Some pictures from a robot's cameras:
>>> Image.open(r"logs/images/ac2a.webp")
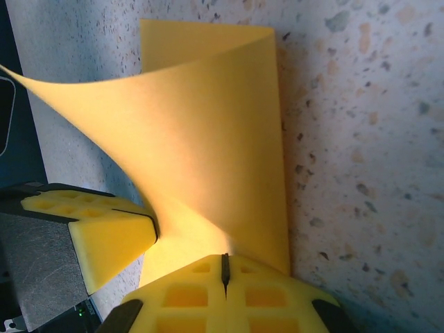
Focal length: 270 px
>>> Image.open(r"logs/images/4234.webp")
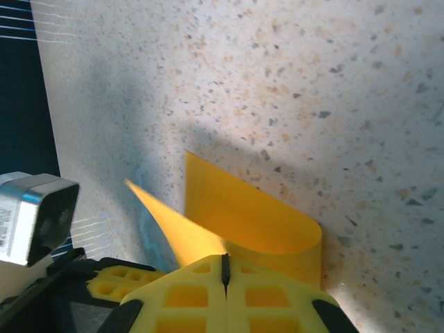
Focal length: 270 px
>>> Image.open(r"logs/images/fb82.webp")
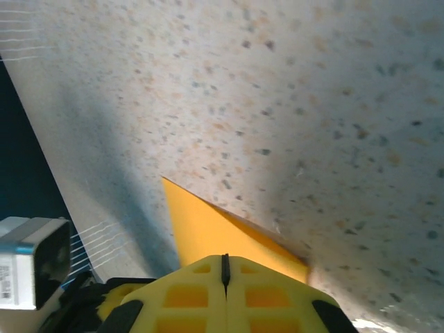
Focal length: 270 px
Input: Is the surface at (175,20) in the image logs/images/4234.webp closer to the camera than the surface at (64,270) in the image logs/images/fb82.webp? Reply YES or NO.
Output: YES
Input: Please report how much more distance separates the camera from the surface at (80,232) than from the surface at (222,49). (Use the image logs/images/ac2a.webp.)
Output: about 0.039 m
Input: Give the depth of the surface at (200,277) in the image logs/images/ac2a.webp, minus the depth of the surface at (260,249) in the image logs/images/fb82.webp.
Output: -0.034 m
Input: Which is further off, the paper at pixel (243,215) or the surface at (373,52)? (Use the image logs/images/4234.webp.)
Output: the paper at pixel (243,215)
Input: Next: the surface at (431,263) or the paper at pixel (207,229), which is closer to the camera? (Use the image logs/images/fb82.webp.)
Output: the surface at (431,263)
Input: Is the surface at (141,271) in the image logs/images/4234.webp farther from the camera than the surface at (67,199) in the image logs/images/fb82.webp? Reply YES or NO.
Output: NO
